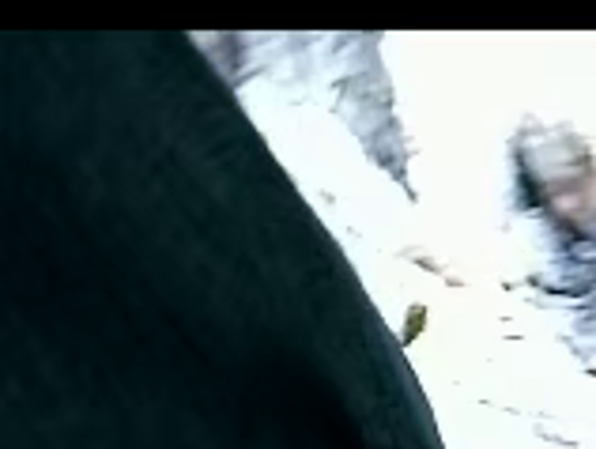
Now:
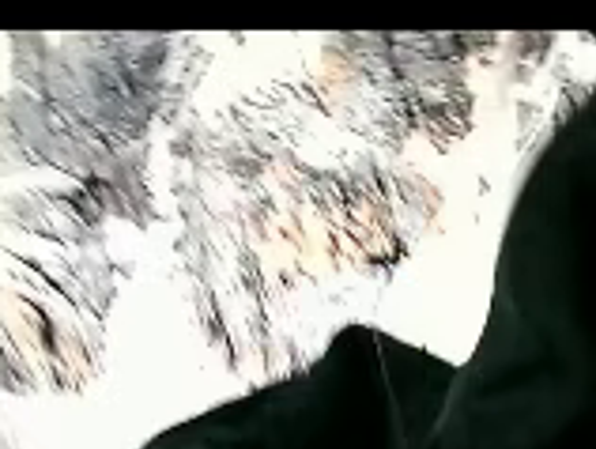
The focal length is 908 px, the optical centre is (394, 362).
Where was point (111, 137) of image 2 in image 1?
out of view
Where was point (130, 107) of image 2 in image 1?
out of view
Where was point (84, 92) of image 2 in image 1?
out of view
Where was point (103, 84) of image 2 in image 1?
out of view
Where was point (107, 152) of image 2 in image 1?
out of view
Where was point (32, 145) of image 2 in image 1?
out of view
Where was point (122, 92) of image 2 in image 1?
out of view
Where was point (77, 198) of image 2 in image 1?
out of view
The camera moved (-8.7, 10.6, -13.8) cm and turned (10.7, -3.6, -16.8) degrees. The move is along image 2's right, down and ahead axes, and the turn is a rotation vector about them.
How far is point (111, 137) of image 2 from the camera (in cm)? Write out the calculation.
Match in image 1: out of view, so can't triangulate
Depth ≈ 45.1 cm
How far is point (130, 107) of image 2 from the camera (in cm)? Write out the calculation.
Match in image 1: out of view, so can't triangulate
Depth ≈ 45.0 cm
